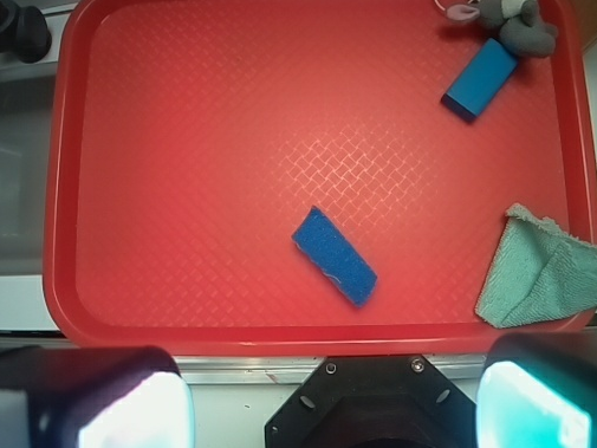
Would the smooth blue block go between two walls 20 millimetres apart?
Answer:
no
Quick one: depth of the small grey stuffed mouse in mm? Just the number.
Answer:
301
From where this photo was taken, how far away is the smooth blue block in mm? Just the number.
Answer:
310
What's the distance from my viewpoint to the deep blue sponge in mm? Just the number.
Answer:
294
